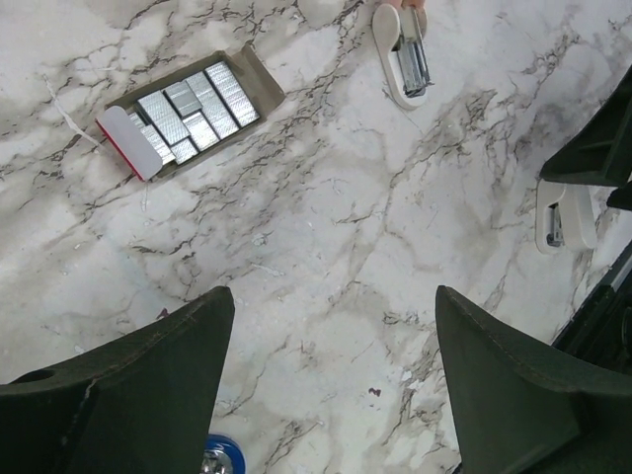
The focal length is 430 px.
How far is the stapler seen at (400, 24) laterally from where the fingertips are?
Roughly 3.9 centimetres to the right.
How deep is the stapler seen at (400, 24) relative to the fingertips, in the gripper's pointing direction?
About 20.5 centimetres along the axis.
